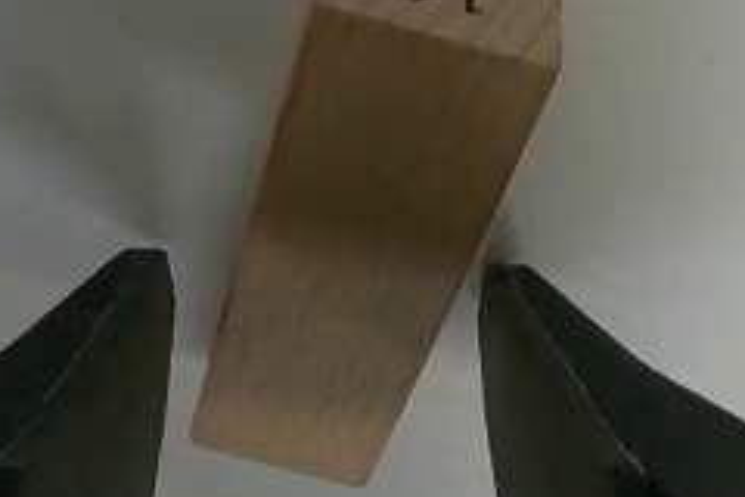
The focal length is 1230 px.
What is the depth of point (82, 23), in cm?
13.2
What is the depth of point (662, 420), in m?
0.09
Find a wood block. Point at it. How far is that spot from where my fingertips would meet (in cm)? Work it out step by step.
Where the fingertips would meet: pixel (316, 283), depth ≈ 14.9 cm
Wood block: pixel (423, 72), depth ≈ 11.2 cm
Ahead = object depth - fingertip depth = 11.2 - 14.9 = -3.7 cm
Right of the fingertips ≈ 1.1 cm
Down from the fingertips ≈ -2.5 cm
Distance = √(ahead² + right² + down²) = √((-3.7)² + 1.1² + (-2.5)²) = 4.6 cm
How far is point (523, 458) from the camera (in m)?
0.12
